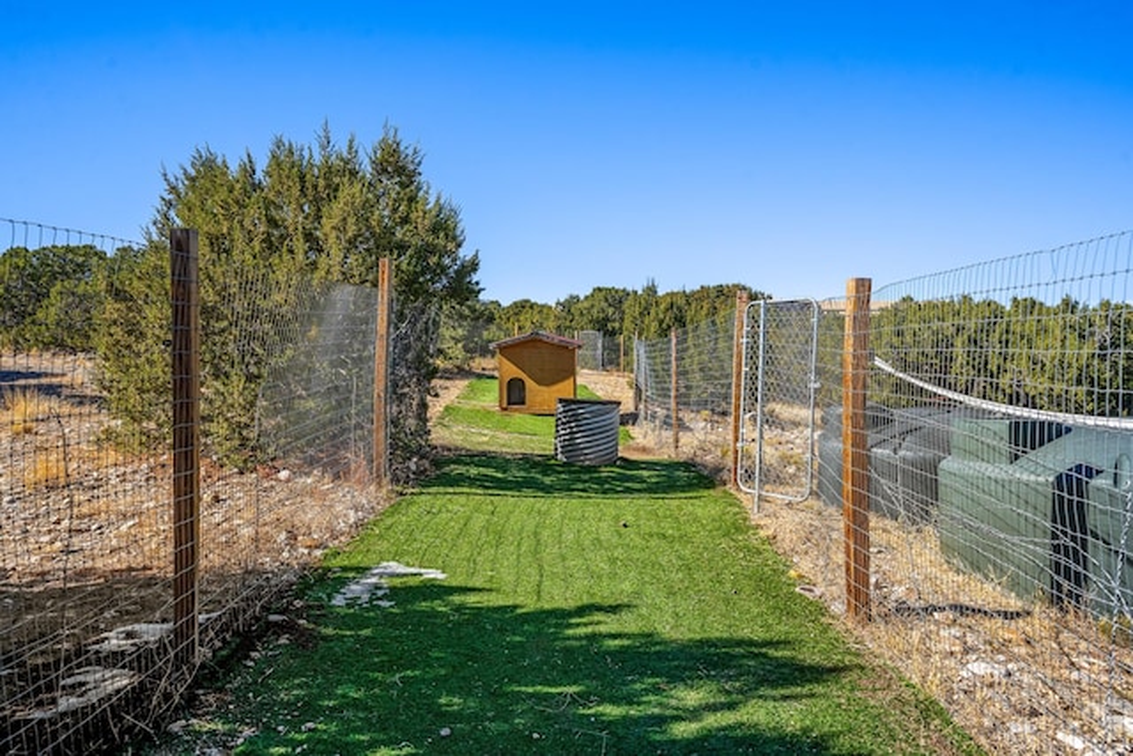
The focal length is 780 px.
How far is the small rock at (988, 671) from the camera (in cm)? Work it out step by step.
Edge pixels: (962, 670), (1009, 671)
Actual span ≈ 23.9 cm
Apparent span = √((1009 − 962)² + (671 − 670)²) = 47 px
Distance from the camera = focal length × actual span ÷ apparent span = 780 × 23.9 ÷ 47 = 396.6 cm
